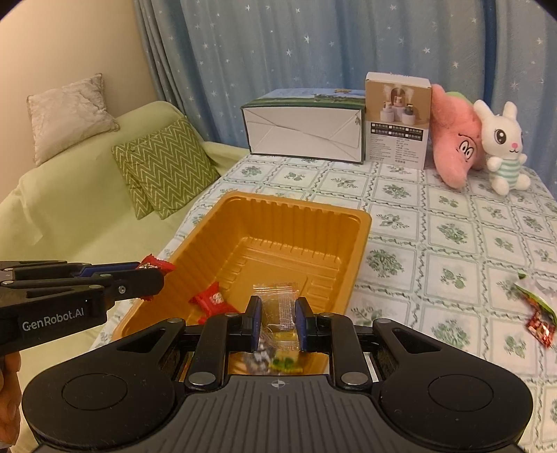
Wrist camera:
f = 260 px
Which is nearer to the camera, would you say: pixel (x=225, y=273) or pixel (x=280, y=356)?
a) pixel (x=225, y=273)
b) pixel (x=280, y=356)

b)

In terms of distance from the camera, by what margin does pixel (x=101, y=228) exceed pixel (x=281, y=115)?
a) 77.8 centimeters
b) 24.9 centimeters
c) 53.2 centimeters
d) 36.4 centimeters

c)

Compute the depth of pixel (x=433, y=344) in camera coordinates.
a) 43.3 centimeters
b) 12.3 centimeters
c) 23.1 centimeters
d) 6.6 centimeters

d)

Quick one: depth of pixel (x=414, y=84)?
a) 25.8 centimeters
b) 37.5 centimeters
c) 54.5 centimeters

b)

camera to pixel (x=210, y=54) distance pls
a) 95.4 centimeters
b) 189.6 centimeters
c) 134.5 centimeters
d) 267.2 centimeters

a)

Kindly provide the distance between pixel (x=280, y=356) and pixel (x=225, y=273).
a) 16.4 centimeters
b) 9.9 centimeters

a)

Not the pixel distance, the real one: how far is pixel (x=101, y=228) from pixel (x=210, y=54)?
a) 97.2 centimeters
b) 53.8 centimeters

a)

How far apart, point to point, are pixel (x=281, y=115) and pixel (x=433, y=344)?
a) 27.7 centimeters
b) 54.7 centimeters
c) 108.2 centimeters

b)

